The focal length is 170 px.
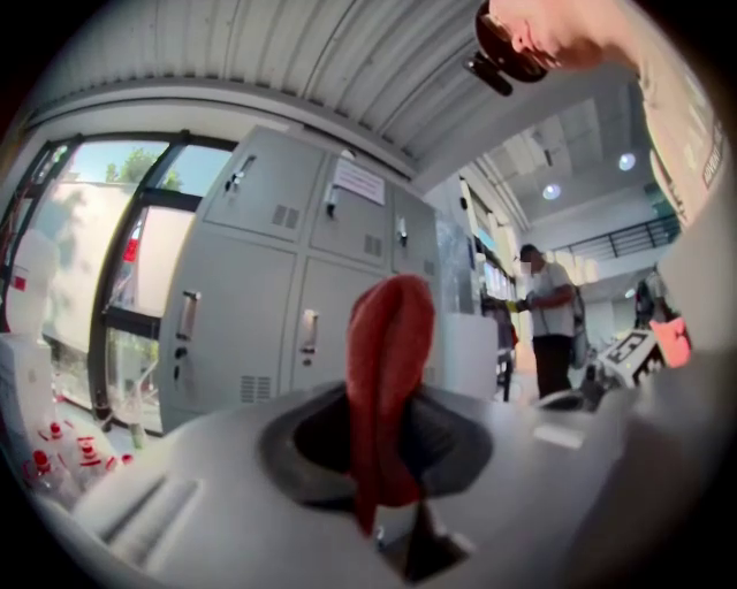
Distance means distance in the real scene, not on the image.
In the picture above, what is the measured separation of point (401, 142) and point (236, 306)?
189.3cm

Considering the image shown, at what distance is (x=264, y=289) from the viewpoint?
1.230 ft

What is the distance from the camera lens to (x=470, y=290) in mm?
1030

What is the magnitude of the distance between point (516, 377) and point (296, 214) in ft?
13.889

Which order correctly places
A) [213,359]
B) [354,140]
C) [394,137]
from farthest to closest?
[394,137], [354,140], [213,359]

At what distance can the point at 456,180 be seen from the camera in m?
2.318

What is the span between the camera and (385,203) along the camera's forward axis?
25.56 inches

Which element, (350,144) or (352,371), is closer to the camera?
(352,371)

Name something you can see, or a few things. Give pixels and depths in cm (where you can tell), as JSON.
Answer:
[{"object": "white paper notice", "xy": [359, 180], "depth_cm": 59.9}, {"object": "pale shirt", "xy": [551, 322]}, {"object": "ribbed white ceiling", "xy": [288, 59]}]

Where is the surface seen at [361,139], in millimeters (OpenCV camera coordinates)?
(-75, -1279, 1147)

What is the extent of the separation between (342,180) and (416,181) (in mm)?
1295

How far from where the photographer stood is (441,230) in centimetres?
95.2

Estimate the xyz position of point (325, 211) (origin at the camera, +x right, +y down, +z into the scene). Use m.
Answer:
(-0.139, -0.259, 0.498)

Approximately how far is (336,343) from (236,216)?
42.5 centimetres

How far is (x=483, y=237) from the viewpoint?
322.8cm

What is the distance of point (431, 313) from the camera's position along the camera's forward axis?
0.085 m

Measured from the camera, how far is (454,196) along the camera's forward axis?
2.082m

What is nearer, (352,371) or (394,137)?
(352,371)
